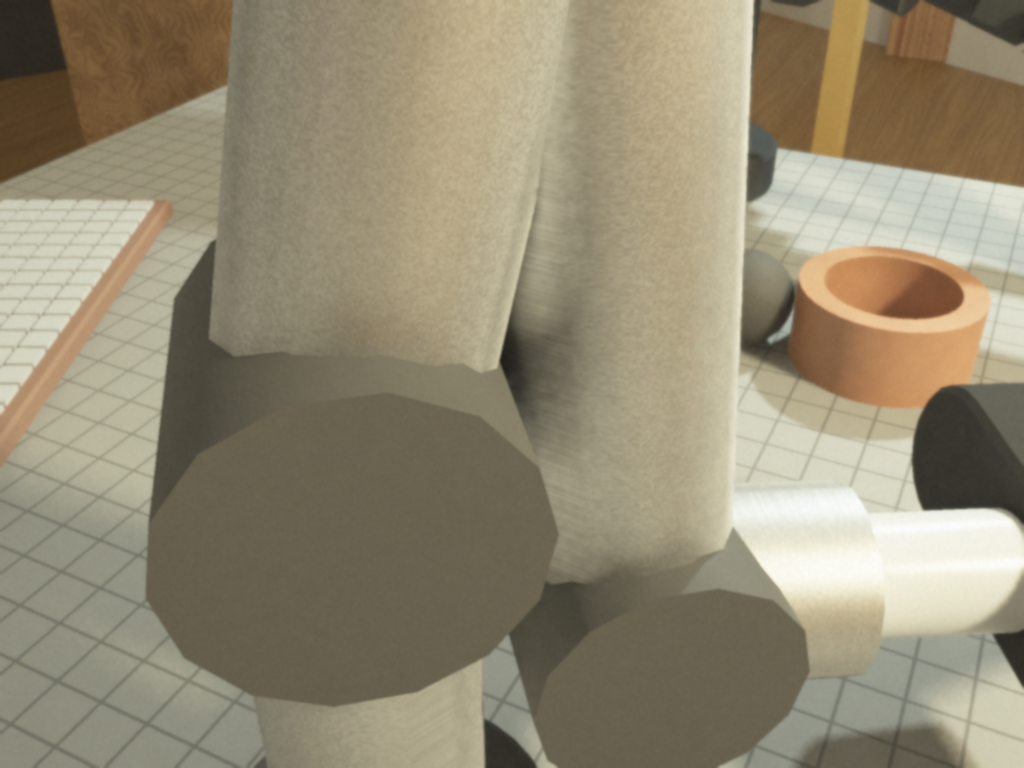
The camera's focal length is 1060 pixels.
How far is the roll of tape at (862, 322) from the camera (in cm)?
55.5
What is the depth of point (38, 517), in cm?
50.6
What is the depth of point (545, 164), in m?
0.206
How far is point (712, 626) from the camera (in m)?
0.285
